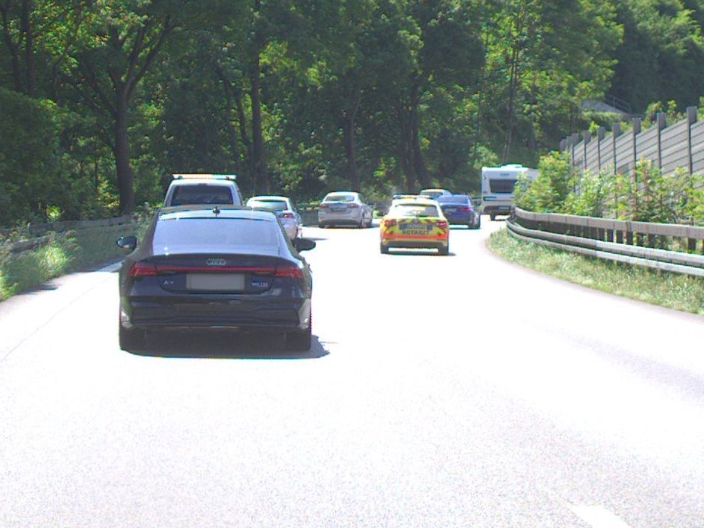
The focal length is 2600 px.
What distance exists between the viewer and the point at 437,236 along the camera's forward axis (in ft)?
221

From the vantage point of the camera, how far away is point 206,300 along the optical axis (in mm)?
23814

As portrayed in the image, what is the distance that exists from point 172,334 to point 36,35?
5537 centimetres

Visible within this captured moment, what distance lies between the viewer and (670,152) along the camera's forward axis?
57.4 metres

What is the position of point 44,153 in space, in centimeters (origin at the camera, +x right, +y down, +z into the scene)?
(-751, -267, 6324)

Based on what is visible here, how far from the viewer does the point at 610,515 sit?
491 inches

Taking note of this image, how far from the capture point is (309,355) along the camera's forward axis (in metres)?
24.5

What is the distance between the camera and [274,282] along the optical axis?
24.0 m

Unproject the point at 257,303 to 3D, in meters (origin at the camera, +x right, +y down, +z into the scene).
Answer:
(-0.86, 0.36, 23.77)

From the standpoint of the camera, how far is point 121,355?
2401 cm

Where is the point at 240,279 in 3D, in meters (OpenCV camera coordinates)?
(-1.02, 0.14, 23.91)

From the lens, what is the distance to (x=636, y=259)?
169 feet

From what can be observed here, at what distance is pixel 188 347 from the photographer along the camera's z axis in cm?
2543

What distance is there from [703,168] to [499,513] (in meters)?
35.5
